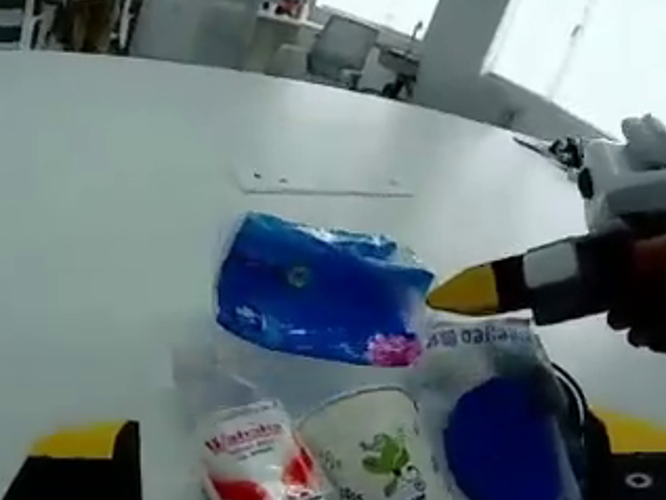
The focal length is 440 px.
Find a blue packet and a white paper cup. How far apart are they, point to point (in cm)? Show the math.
Blue packet: at (303, 290), depth ~ 25.4 cm
White paper cup: at (364, 438), depth ~ 19.3 cm
Difference across the image ~ 7.2 cm
Depth difference = 25.4 - 19.3 = 6.1 cm
Total distance = sqrt(difference across the image**2 + depth difference**2) = sqrt(7.2**2 + 6.1**2) = 9.4 cm
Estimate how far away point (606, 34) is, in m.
2.233
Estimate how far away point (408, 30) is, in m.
3.443
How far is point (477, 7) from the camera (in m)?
2.838
